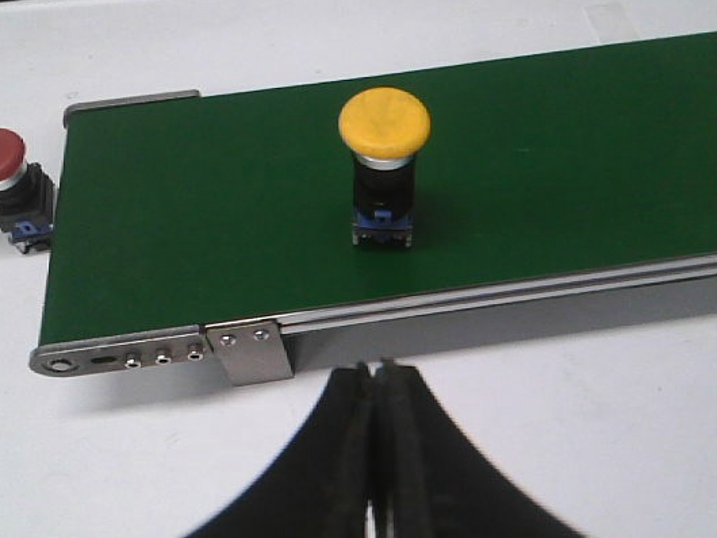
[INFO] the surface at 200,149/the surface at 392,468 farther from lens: The surface at 200,149.
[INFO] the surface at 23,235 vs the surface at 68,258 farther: The surface at 23,235.
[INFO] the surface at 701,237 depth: 32.6cm.
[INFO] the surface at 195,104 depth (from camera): 38.9cm.
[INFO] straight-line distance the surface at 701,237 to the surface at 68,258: 31.5cm.
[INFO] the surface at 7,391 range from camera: 37.7cm.
